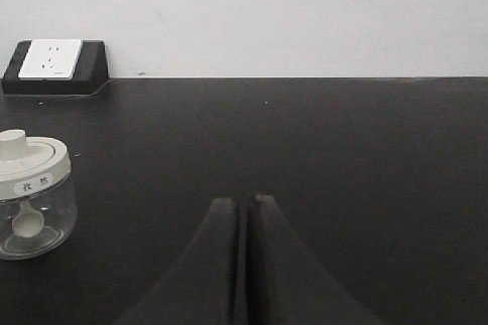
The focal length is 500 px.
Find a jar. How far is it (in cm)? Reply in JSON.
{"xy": [18, 196], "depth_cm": 37.8}
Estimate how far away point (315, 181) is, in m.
0.53
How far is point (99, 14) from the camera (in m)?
0.85
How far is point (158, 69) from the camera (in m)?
0.88
